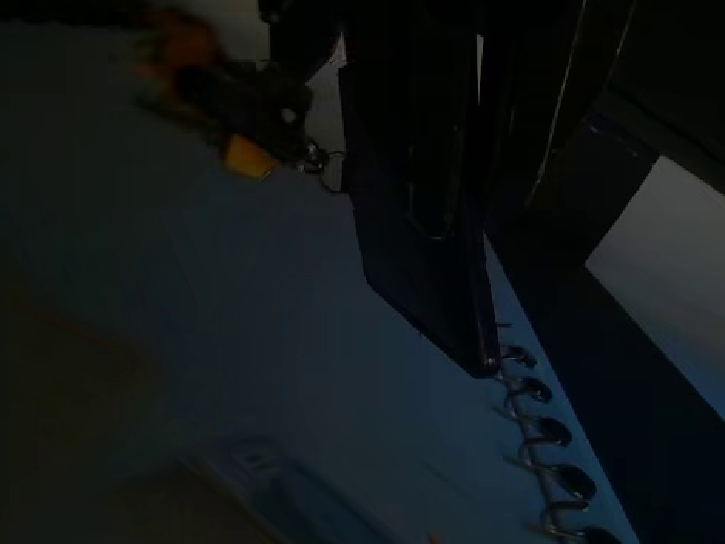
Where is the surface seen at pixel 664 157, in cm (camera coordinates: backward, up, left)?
(-90.7, 17.4, -45.9)

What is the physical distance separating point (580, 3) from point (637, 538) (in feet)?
0.882

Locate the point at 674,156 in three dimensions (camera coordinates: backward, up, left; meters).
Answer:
(-0.903, 0.175, -0.473)

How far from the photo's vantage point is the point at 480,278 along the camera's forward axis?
9.4 centimetres

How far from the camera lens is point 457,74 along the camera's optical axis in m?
0.071

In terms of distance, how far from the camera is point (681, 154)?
2.953 feet

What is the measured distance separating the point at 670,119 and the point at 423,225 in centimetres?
94.1

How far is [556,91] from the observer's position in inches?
2.75

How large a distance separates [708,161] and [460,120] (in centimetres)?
97.5

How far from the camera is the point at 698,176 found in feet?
2.966

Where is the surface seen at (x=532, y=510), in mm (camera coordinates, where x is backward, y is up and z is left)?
(-241, -97, -69)

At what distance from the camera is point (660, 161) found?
910mm

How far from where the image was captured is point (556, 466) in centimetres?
28.0

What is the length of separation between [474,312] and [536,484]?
0.644 ft

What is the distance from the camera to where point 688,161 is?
2.953 feet

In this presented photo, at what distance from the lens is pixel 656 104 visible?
88.1 centimetres
